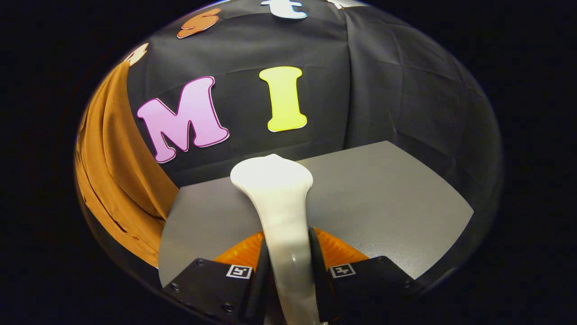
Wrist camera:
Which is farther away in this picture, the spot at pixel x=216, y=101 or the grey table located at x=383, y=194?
Probably the spot at pixel x=216, y=101.

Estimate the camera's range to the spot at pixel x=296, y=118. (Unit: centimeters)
Somewhere near 61.8 centimeters.

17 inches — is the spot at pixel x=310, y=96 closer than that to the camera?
No.

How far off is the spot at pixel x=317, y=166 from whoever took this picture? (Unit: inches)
Close to 10.5 inches.

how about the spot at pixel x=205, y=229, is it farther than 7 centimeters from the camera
Yes.

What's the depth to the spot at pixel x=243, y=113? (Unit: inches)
About 20.8 inches.

